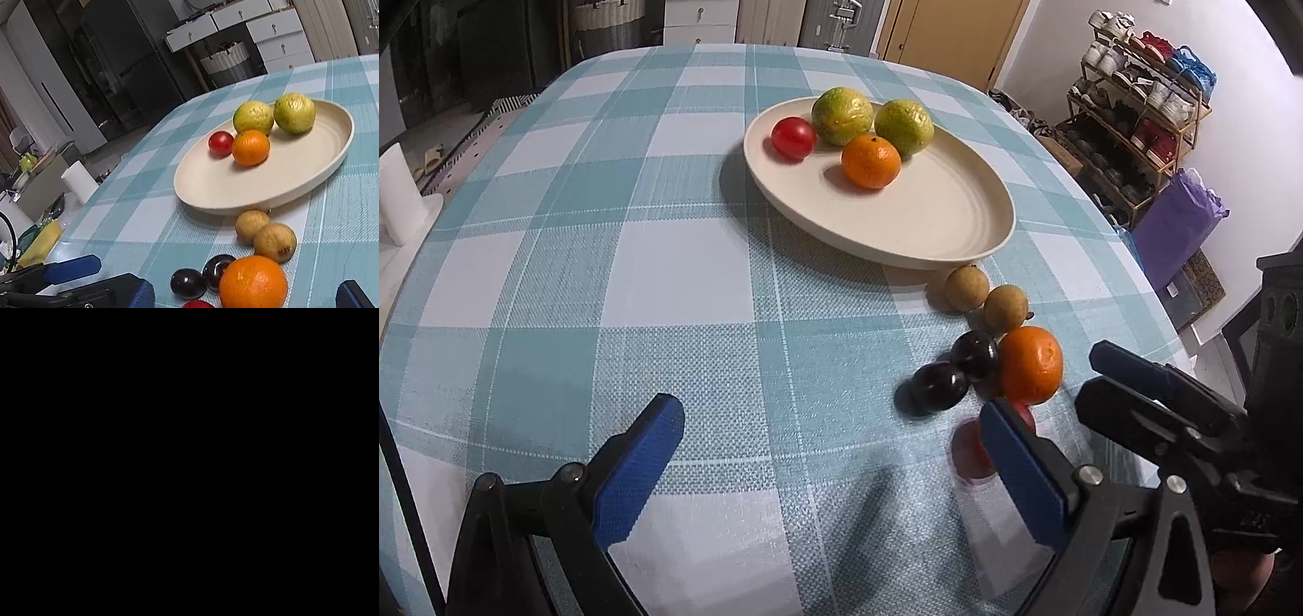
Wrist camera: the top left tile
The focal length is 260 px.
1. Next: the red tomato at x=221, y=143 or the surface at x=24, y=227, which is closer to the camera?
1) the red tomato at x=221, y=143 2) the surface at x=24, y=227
1) the red tomato at x=221, y=143
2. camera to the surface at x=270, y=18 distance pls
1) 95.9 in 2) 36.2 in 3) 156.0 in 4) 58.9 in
4) 58.9 in
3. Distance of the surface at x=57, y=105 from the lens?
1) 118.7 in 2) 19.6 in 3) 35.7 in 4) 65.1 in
1) 118.7 in
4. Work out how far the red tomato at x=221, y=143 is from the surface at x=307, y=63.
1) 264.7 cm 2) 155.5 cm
2) 155.5 cm
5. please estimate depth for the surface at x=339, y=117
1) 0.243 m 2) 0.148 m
1) 0.243 m
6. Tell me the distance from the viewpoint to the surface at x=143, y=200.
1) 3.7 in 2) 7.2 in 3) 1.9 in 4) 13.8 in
4) 13.8 in
